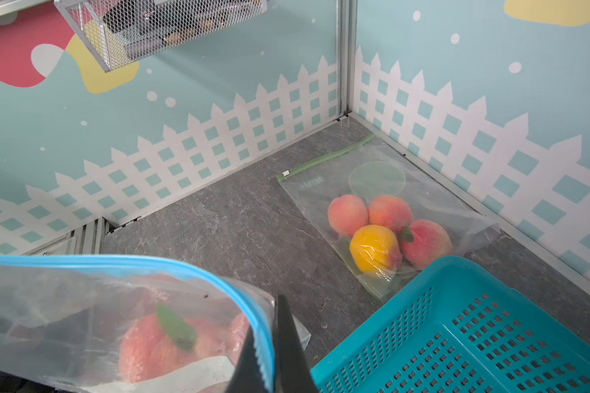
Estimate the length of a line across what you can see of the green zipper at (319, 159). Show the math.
True size ~ 26.3 cm
Edge pixels: (277, 179), (375, 135)
Size in the image = sqrt((375 - 277)**2 + (179 - 135)**2) = 107 px
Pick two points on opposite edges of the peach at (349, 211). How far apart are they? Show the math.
True size ~ 6.9 cm
Edge pixels: (331, 227), (363, 201)
Size in the image = sqrt((363 - 331)**2 + (227 - 201)**2) = 41 px
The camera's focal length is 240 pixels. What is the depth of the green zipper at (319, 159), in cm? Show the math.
Distance from the camera = focal length * true size / size in the image = 240 * 26.3 / 107 = 59.0 cm
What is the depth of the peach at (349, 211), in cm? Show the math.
Distance from the camera = focal length * true size / size in the image = 240 * 6.9 / 41 = 40.4 cm
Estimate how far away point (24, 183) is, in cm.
50.1
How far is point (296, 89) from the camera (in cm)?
63.9
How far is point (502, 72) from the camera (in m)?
0.358
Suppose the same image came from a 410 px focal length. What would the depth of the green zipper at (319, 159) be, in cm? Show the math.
Distance from the camera = focal length * true size / size in the image = 410 * 26.3 / 107 = 100.8 cm
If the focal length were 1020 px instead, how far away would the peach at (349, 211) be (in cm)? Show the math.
Distance from the camera = focal length * true size / size in the image = 1020 * 6.9 / 41 = 171.7 cm
